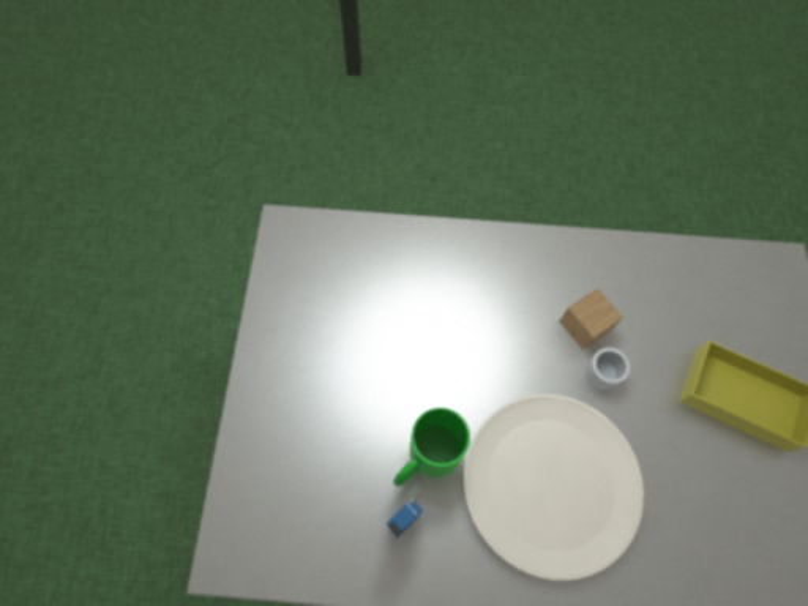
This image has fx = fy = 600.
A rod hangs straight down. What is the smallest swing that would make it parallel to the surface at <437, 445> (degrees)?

About 90 deg

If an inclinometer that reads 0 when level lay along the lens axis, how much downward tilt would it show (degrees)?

About 67 deg

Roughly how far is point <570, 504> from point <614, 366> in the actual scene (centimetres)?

About 18.5 centimeters

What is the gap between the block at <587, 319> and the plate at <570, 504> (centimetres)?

About 7.2 centimeters

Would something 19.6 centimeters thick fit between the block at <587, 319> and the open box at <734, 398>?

No

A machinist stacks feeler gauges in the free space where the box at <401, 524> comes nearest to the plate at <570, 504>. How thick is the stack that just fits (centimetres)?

About 5.7 centimeters

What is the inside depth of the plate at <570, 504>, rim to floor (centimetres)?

About 1.1 centimeters

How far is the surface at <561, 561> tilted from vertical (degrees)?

About 70 deg

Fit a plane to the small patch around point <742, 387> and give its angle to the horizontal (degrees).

About 0 deg

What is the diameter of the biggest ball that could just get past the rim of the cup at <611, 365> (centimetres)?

About 3.7 centimeters

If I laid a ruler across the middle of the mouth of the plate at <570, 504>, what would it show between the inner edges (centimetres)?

About 20.5 centimeters

